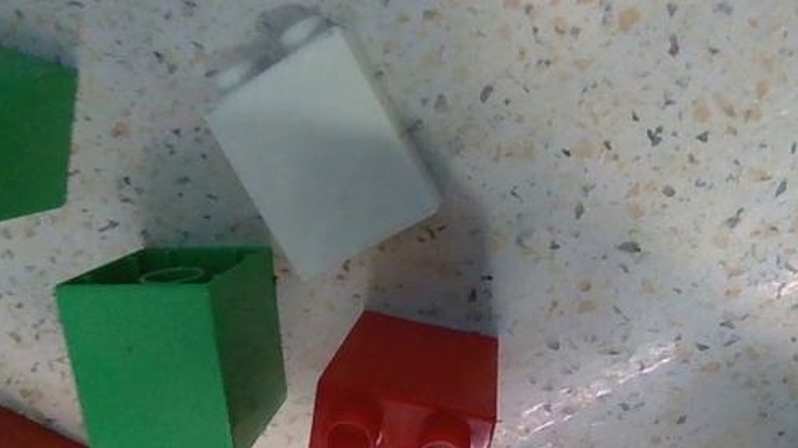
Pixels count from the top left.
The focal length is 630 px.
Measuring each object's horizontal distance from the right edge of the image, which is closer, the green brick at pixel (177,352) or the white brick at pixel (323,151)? The white brick
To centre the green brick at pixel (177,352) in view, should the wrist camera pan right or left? Left
